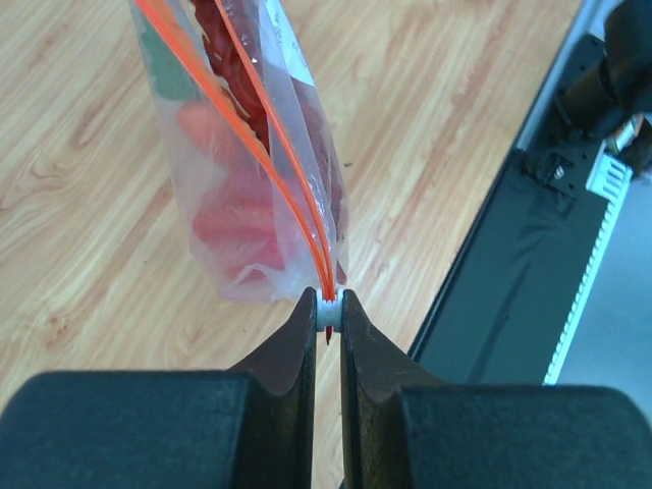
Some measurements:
Does point (x=460, y=284) sit beyond the 20 cm mark from the camera?
=> Yes
Is point (x=53, y=291) at a shallower depth than point (x=369, y=105)?
=> Yes
Between point (x=103, y=29) and point (x=53, y=291), how far is it? A rough figure will do. Reply in plain English.
=> It comes to 26 cm.
What's the distance between point (x=438, y=308) and point (x=369, y=105)? A rough figure will do. Reply in plain English.
=> It's about 22 cm.
Quick sanity check: point (x=548, y=237) more than 71 cm out from the camera?
=> No
Find the real distance, not the image one, between point (x=460, y=284) and point (x=548, y=237). A rough figure will do. Reply in plain English.
=> I'd say 11 cm.
So how far away from us is point (x=103, y=29) in this picture? A rough figure will do. Reply in plain English.
=> The depth is 38 cm.
Work out how far point (x=438, y=308) is from the camera's viewpoint. A rough figure will do. Reply in plain English.
=> Roughly 38 cm.
